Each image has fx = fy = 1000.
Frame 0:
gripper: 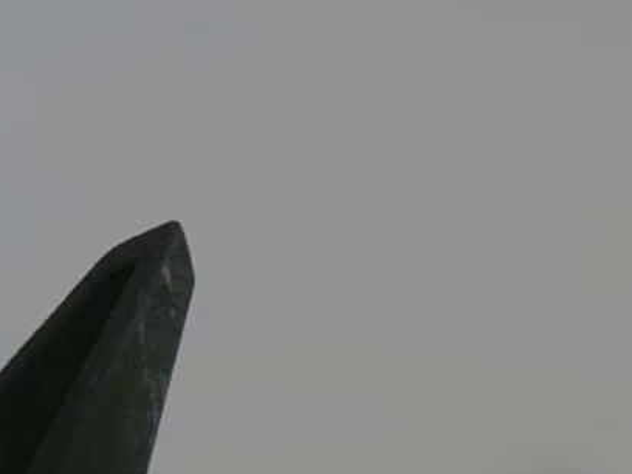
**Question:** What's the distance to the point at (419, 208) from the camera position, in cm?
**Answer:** It's roughly 27.0 cm from the lens.

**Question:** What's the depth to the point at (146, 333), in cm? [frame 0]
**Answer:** It's 11.2 cm away.

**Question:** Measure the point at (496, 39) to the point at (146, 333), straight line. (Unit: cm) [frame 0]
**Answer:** The distance is about 24.2 cm.

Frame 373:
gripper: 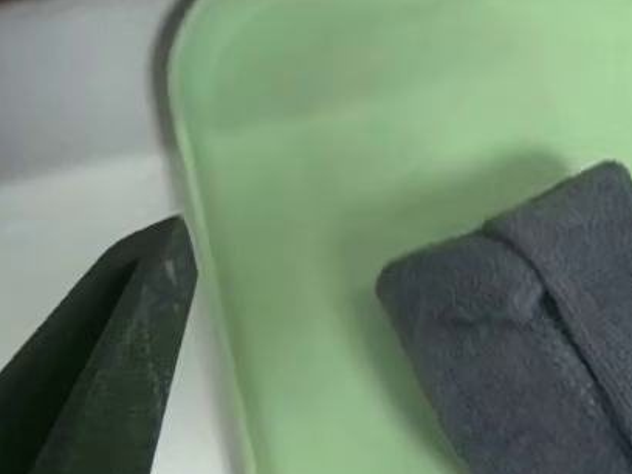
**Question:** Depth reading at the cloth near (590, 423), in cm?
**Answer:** Roughly 21.4 cm.

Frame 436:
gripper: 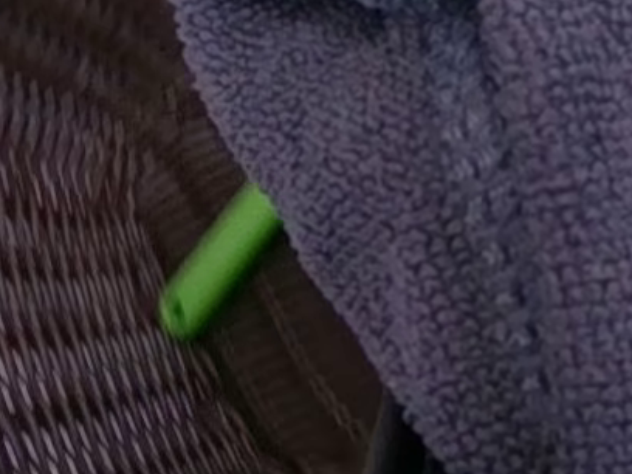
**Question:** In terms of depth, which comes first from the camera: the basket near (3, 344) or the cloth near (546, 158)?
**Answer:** Should be the cloth.

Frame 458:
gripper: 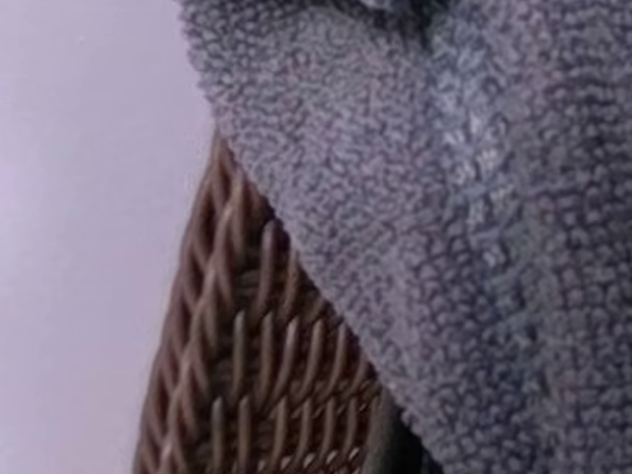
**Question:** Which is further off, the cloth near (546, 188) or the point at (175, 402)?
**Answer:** That would be the point at (175, 402).

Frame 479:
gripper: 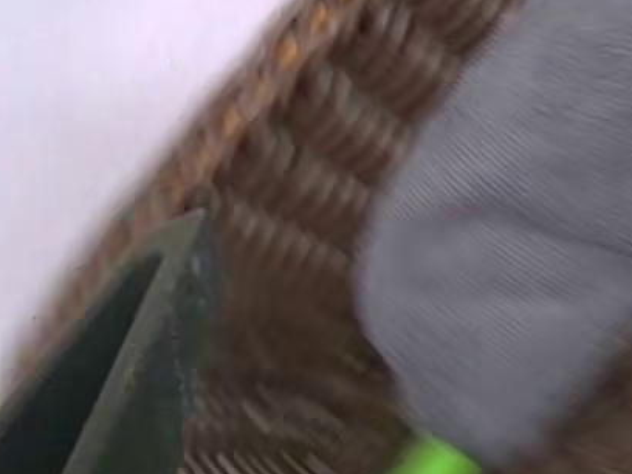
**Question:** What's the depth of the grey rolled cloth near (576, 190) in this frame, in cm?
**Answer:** I'd estimate 25.8 cm.

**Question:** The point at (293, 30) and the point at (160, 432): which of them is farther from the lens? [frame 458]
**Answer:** The point at (160, 432) is more distant.

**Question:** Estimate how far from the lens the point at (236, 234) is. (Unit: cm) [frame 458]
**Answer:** Somewhere near 18.0 cm.

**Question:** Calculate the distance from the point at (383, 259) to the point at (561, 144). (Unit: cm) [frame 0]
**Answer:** About 6.7 cm, straight-line.

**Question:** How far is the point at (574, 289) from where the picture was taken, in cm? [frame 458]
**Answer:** Depth: 5.5 cm.

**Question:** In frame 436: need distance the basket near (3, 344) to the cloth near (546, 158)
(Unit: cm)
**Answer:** Roughly 24.0 cm in a straight line.

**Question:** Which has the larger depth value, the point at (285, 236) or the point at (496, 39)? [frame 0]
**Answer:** The point at (496, 39) is more distant.

